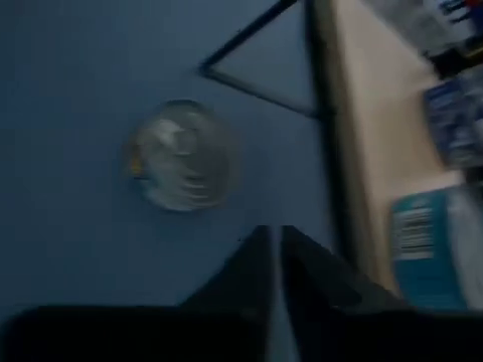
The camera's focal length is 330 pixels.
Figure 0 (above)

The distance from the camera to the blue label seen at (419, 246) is 169 mm.
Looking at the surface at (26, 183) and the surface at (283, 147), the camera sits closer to the surface at (26, 183).
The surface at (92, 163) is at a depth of 229 mm.
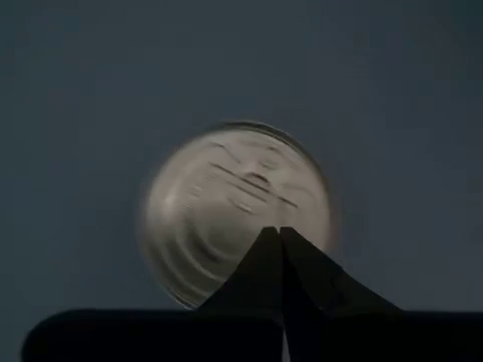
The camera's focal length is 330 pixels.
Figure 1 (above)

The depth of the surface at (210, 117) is 177 mm.
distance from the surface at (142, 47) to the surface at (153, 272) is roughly 120 mm
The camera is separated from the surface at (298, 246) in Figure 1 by 86 mm.
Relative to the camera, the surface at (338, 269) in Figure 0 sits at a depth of 73 mm.
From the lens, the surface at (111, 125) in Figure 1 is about 172 mm away.
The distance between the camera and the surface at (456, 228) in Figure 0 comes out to 163 mm.
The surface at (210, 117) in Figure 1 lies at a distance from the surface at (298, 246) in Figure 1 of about 109 mm.
